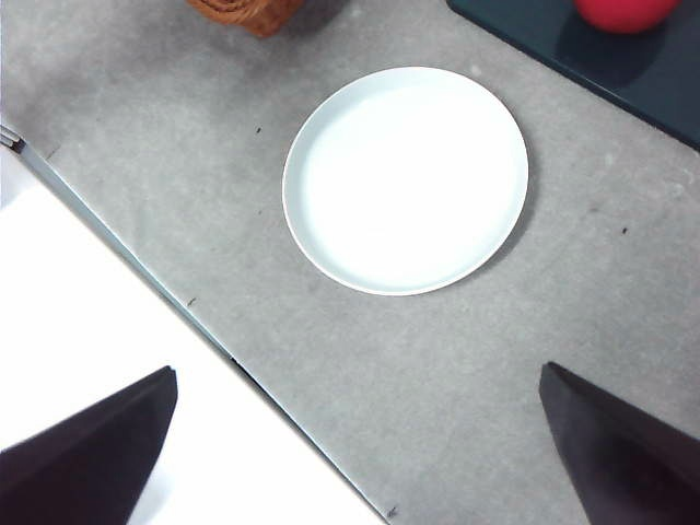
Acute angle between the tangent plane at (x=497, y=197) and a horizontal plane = 15 deg
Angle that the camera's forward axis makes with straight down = 20 deg
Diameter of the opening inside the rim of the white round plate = 0.177 m
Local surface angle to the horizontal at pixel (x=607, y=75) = 3 deg
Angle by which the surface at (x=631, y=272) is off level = 0 deg
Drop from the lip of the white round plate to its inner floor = 0.013 m
